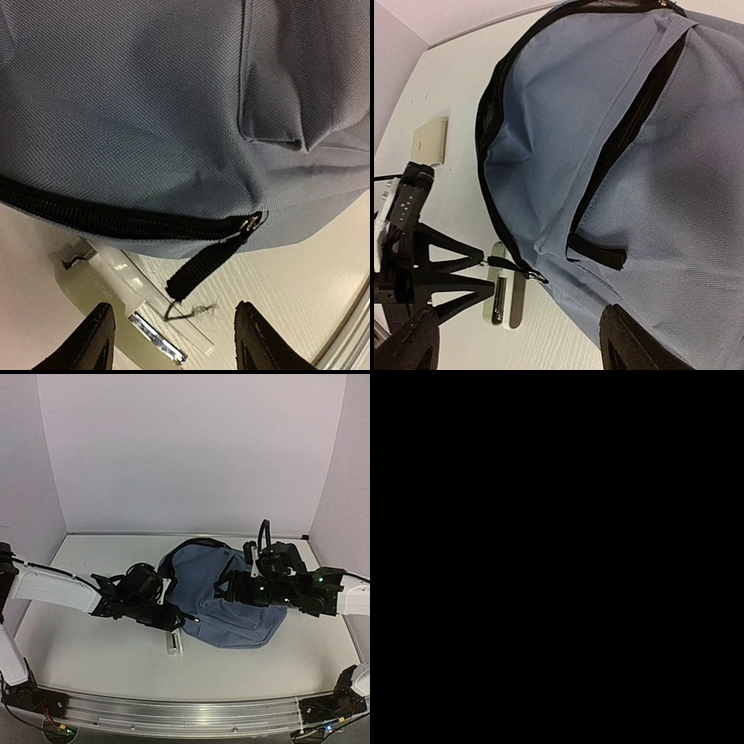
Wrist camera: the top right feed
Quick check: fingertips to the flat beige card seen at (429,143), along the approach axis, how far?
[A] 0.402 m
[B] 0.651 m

[A]

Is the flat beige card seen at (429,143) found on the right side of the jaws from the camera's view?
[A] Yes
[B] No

[B]

